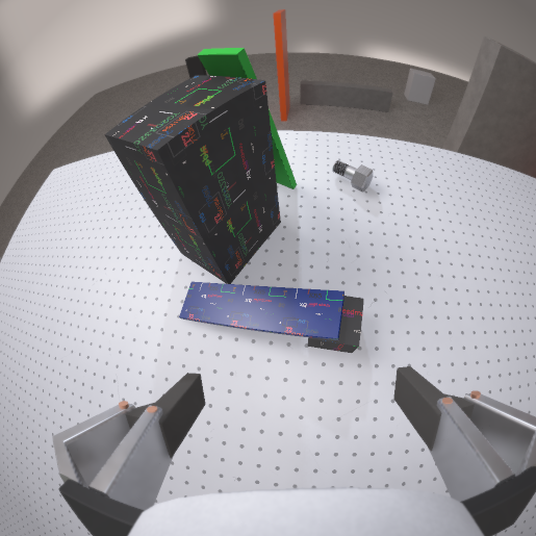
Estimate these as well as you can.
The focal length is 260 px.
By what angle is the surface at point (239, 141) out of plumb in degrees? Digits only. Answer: 0
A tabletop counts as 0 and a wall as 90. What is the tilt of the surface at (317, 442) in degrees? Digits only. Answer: 0
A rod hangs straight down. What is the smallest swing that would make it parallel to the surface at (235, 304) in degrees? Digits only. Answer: 76
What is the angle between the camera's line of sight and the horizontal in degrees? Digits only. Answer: 61
